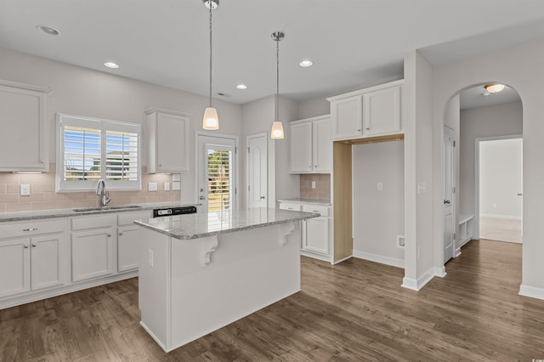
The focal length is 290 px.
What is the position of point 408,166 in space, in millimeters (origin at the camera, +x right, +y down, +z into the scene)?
(1699, -185, 3590)

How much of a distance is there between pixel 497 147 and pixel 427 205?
730 centimetres

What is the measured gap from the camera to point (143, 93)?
4520mm

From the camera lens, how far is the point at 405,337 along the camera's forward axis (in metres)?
2.46

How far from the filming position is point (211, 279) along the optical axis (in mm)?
2557

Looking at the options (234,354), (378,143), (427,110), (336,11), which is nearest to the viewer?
(234,354)

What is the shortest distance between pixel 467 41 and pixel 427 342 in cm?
318

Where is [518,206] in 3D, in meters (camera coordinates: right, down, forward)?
(7.34, 0.75, 8.57)

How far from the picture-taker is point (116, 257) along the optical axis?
3752 mm

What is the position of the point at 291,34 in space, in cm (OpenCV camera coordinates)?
(21, -157, 309)

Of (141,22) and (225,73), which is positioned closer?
(141,22)

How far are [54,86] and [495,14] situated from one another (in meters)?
5.02

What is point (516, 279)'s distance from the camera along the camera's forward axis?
12.5ft

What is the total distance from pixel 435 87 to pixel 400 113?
0.80 metres

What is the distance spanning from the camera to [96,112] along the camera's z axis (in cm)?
404

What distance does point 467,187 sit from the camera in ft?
20.4

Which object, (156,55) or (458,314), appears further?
(156,55)

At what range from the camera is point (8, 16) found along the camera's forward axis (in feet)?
8.98

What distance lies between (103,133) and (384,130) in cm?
389

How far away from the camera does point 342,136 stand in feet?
14.2

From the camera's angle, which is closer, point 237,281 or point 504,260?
point 237,281

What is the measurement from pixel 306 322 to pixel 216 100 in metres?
4.23

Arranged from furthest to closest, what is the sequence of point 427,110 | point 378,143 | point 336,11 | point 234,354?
point 378,143, point 427,110, point 336,11, point 234,354
